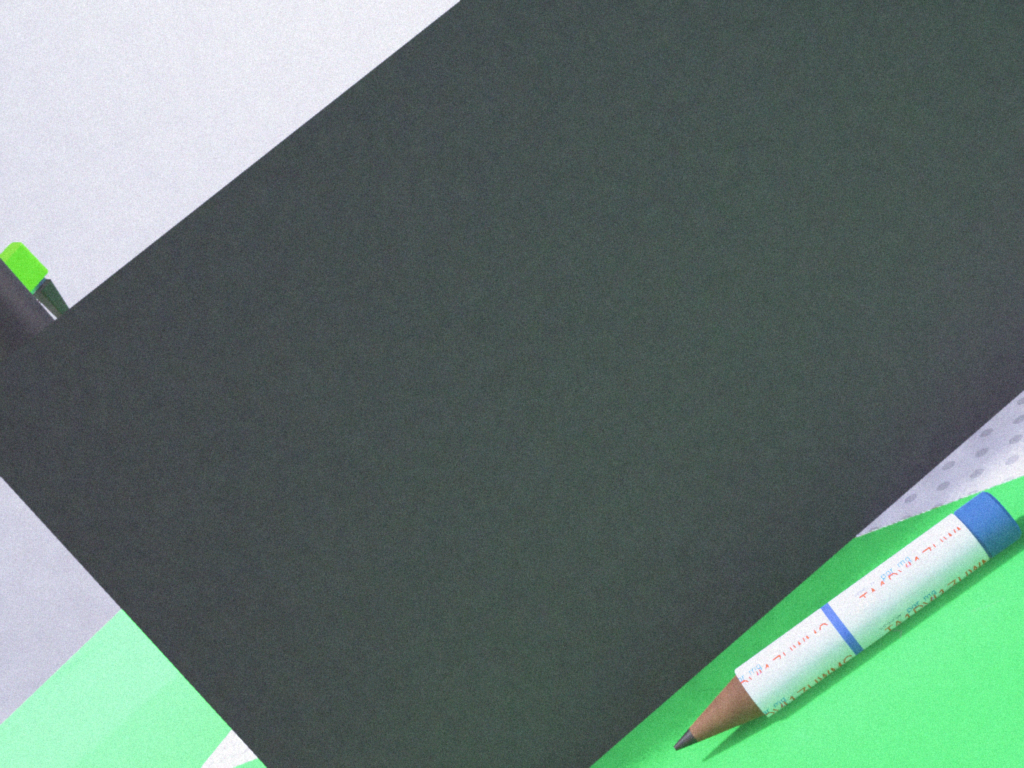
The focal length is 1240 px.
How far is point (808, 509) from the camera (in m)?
0.420
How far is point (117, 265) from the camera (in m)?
3.681
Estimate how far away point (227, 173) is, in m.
3.429
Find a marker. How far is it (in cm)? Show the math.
Location: (859, 616)
Edges: (674, 748), (1006, 511)
Apparent size = √((1006 − 674)² + (748 − 511)²) = 408 px
Real size ≈ 11.8 cm
Depth = focal length × real size ÷ apparent size = 1240 × 11.8 ÷ 408 = 35.9 cm
